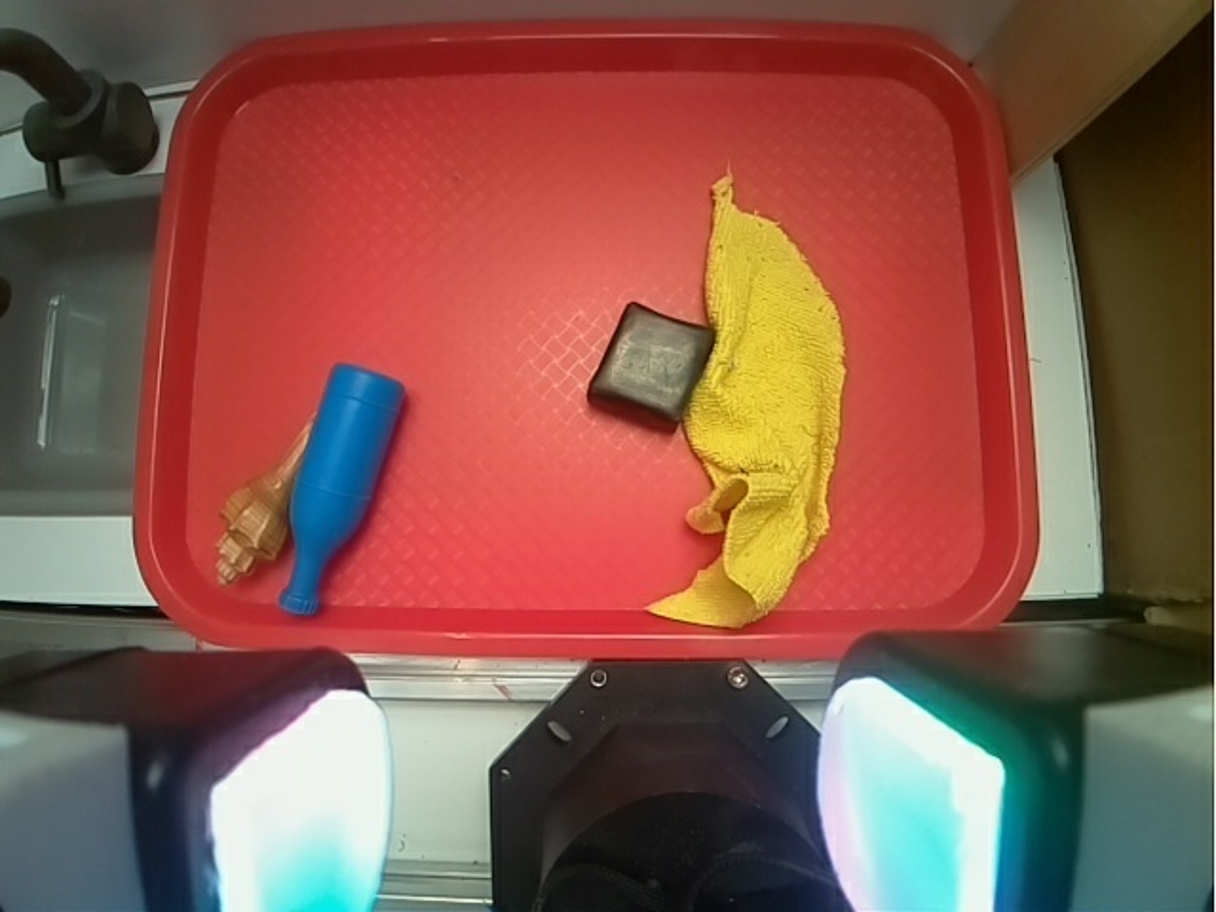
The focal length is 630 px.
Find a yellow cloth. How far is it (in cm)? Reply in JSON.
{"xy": [770, 417], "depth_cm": 29.7}
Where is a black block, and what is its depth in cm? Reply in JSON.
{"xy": [652, 360], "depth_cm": 29.1}
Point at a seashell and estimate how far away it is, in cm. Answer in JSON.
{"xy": [263, 515], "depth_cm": 28.7}
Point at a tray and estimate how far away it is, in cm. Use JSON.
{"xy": [570, 629], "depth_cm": 28.6}
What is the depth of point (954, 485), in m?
0.30
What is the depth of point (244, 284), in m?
0.32
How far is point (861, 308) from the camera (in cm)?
30.6
